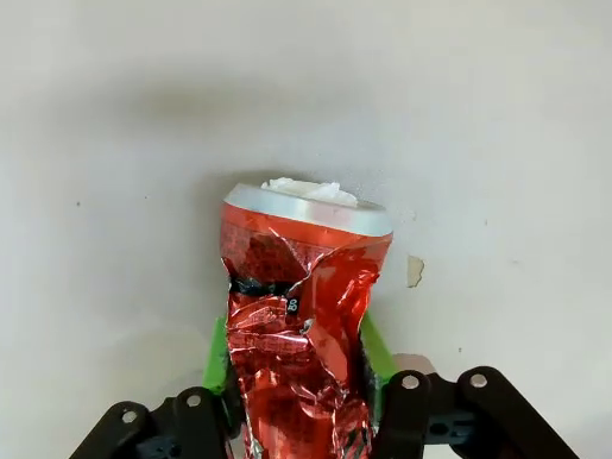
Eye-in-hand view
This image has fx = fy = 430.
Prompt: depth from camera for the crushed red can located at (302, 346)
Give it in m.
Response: 0.123 m

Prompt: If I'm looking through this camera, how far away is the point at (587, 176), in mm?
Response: 170 mm

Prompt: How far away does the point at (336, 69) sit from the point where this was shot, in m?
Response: 0.149 m

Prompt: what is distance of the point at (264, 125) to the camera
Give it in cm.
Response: 14.9 cm

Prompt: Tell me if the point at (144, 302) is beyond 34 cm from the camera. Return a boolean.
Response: false

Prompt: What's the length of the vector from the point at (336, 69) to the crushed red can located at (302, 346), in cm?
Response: 9.6 cm

